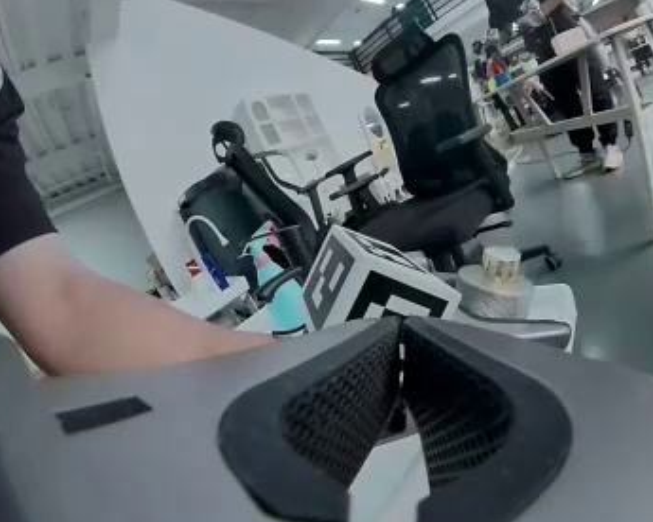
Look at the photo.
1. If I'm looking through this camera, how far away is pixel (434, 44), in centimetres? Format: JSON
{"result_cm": 83.6}
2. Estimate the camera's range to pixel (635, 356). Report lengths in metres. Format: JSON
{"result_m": 0.462}
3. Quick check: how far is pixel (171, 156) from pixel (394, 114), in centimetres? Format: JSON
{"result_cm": 199.3}
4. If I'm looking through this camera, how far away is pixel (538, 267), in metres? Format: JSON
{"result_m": 0.981}
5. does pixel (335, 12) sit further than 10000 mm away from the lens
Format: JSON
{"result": false}
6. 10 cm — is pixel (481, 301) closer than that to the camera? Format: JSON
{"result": false}
